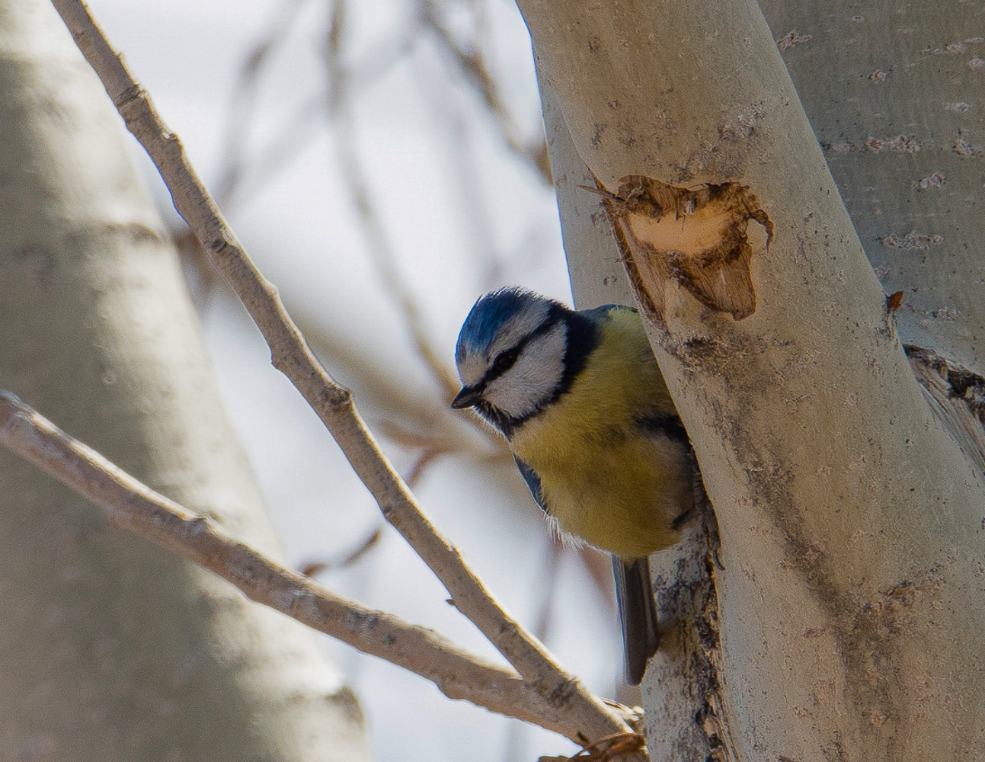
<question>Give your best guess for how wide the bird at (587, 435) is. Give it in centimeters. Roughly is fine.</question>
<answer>Something like 4 cm.</answer>
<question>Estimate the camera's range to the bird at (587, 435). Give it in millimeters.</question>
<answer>I'd estimate 372 mm.</answer>
